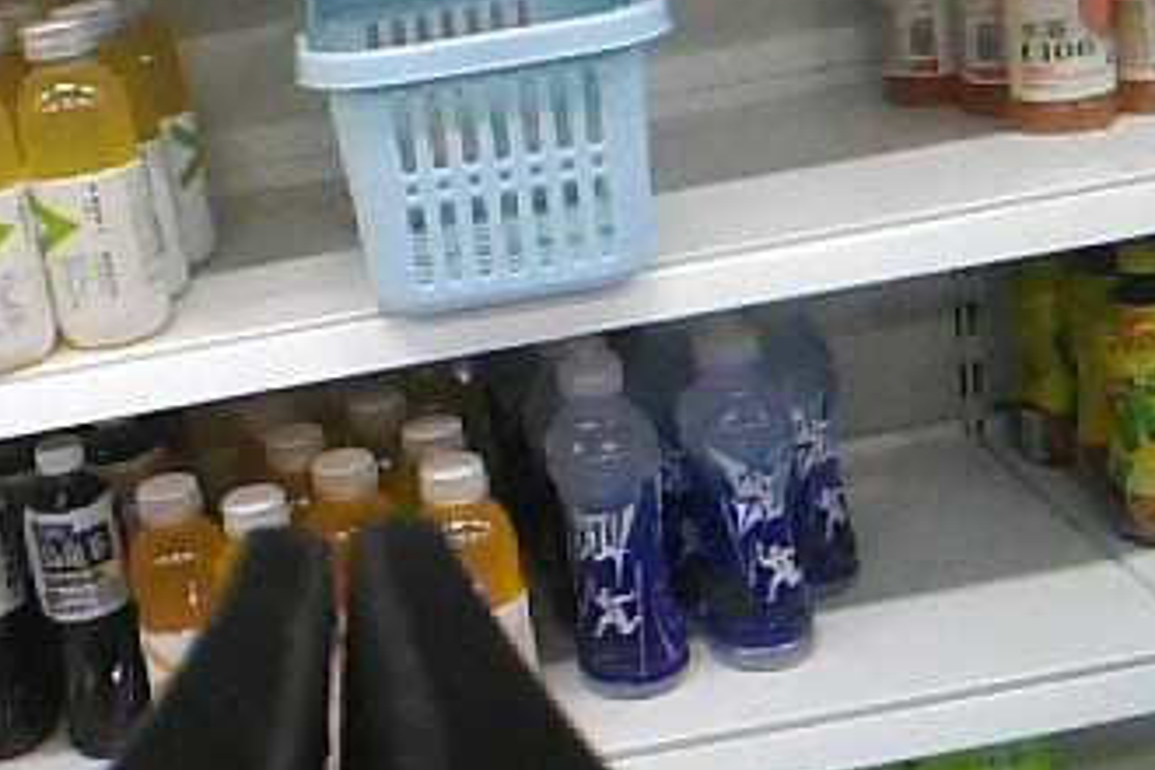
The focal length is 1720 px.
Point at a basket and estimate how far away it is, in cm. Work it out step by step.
Location: (495, 141)
Endpoints: (338, 139), (650, 94)
Size in pixels = sqrt((650 - 338)^2 + (139 - 94)^2) = 315 px
Actual size: about 16.5 cm
Distance = focal length * actual size / size in pixels = 1720 * 16.5 / 315 = 90.1 cm
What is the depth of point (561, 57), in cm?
87.3
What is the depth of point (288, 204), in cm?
123.1
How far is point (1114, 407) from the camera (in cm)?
115.3
